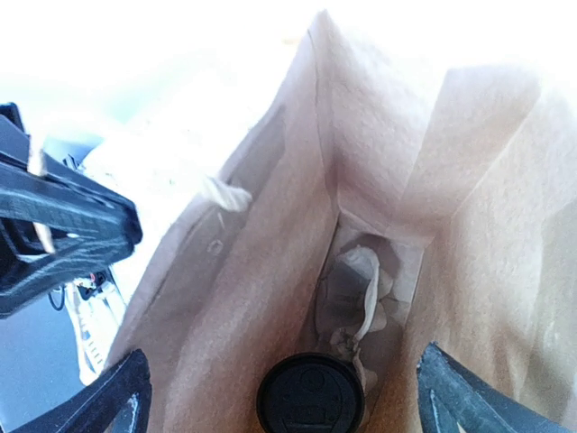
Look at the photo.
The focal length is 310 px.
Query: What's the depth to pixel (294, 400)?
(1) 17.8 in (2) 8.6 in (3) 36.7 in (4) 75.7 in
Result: 2
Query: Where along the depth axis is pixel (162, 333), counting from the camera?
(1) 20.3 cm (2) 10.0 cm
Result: 2
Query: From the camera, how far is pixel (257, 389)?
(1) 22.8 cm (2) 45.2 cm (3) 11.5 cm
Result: 1
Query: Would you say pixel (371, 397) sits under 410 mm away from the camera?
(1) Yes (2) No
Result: 1
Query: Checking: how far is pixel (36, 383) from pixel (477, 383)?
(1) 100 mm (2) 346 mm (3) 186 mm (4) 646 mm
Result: 4
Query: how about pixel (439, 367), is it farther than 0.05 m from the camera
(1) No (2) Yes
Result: 2
